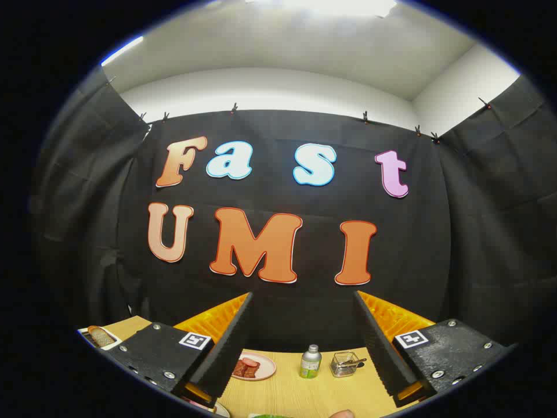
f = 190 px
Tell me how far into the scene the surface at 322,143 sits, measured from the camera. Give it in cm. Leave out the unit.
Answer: 85.4
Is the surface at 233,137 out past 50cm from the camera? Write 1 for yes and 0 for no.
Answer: 1
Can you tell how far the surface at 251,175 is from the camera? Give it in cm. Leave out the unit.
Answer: 82.1
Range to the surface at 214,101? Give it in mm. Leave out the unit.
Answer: 1608
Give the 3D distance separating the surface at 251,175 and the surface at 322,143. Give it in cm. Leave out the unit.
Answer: 38.3
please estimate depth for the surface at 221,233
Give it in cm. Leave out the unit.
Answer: 75.2
